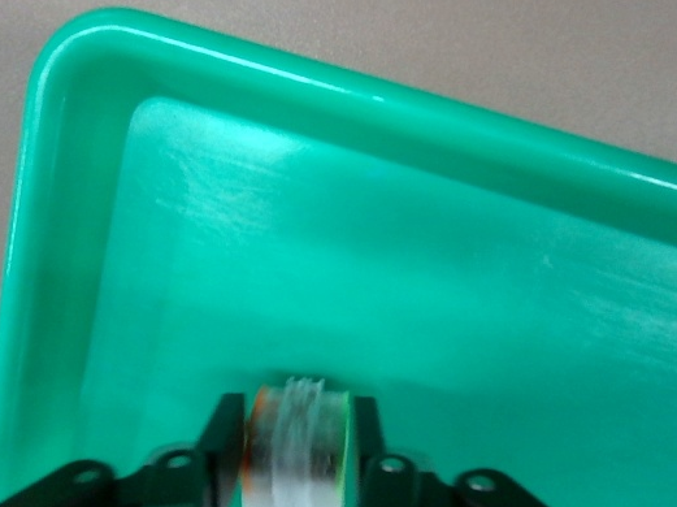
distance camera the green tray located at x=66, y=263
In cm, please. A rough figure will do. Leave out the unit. 17
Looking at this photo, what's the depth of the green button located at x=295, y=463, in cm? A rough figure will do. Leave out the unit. 14
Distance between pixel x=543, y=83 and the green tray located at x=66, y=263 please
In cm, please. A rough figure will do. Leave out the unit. 16
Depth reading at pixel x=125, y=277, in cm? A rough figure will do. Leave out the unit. 18
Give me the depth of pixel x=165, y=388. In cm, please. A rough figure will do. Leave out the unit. 19
